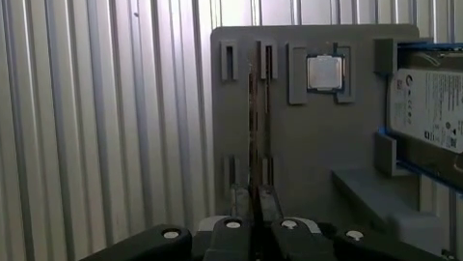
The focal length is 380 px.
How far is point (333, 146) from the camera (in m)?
0.374
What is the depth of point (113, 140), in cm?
37.0
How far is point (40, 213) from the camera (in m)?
0.370
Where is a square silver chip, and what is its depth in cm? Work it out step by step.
Pixel: (324, 69)
Edge pixels: (307, 72), (342, 72)
Span in pixels = 342 - 307 = 35 px
True span: about 3.4 cm
Distance from the camera = focal length * true span / span in pixels = 380 * 3.4 / 35 = 36.9 cm
